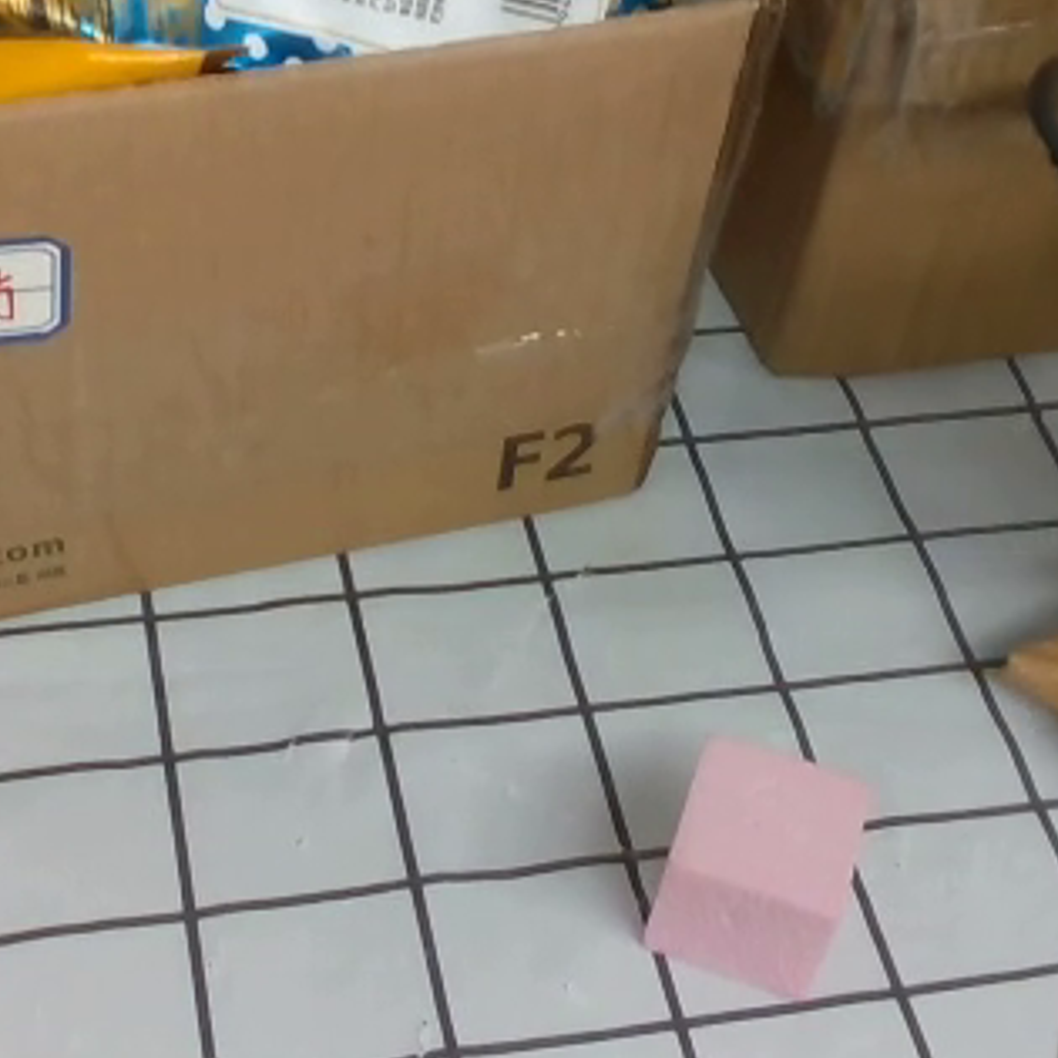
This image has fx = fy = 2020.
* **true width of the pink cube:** 0.03 m
